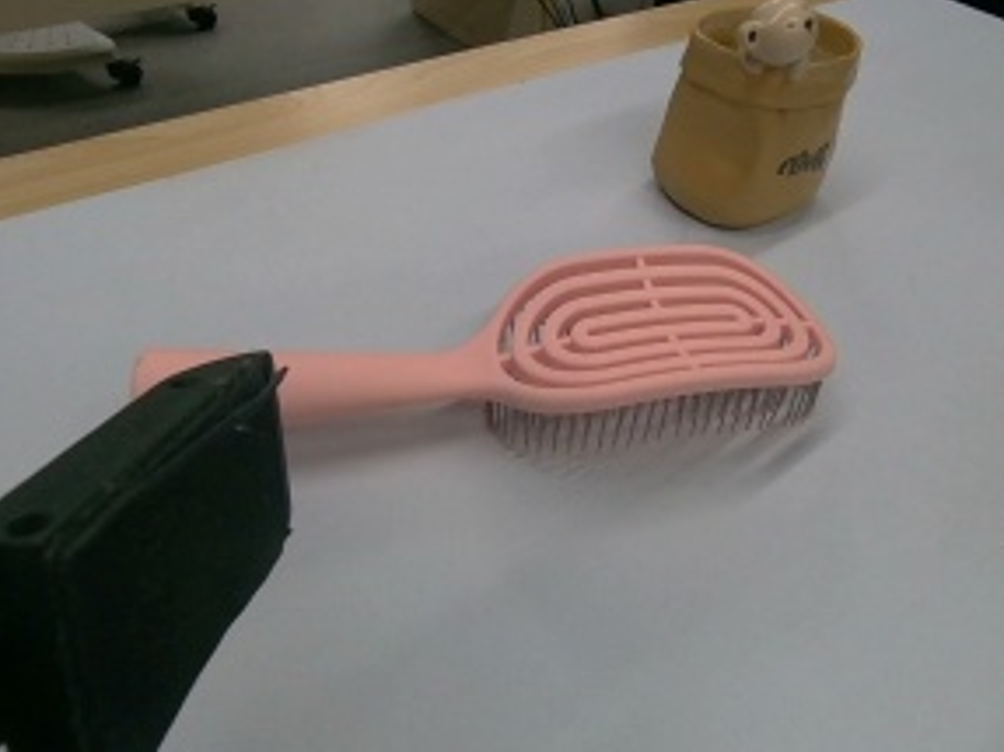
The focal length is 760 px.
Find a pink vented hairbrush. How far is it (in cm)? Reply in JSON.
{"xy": [652, 341], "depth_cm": 24.2}
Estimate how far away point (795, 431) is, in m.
0.262
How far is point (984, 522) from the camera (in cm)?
24.0
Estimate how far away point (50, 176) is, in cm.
38.0
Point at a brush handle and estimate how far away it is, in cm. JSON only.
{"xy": [337, 386], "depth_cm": 23.0}
